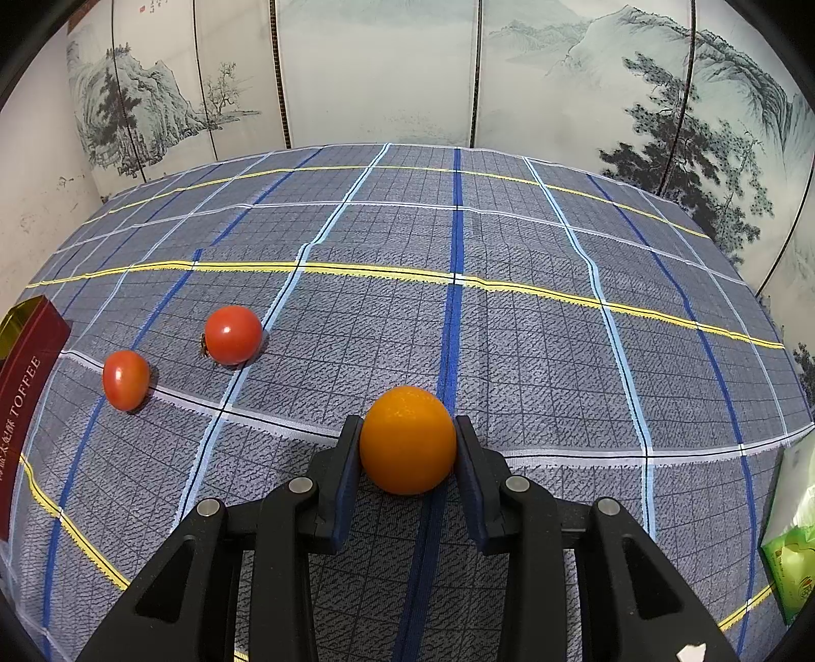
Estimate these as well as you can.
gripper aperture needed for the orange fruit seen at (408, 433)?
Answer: The width of the orange fruit seen at (408, 433) is 31 millimeters.
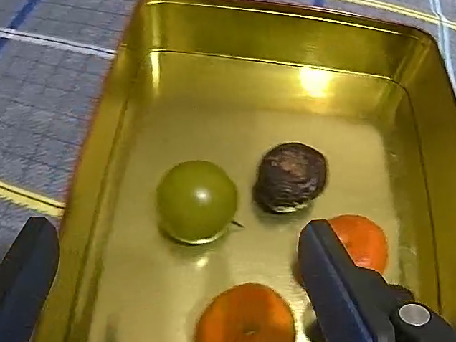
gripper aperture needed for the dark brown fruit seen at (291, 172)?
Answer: The width of the dark brown fruit seen at (291, 172) is 34 millimeters.
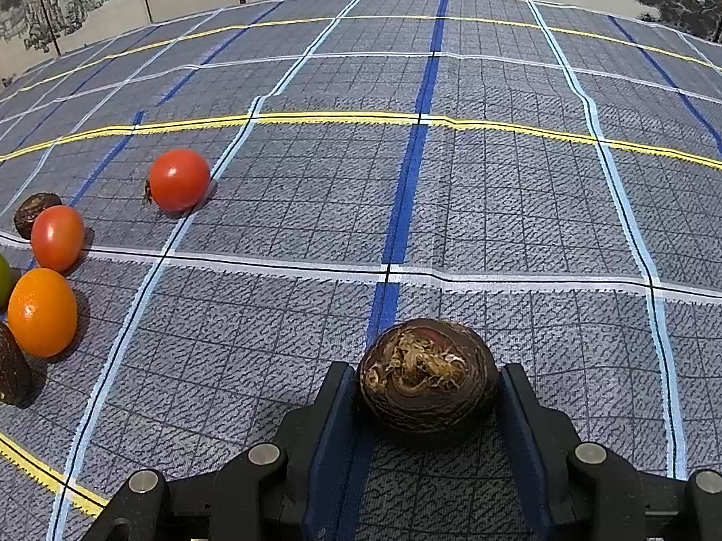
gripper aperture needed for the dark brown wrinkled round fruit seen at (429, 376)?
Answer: The width of the dark brown wrinkled round fruit seen at (429, 376) is 36 millimeters.
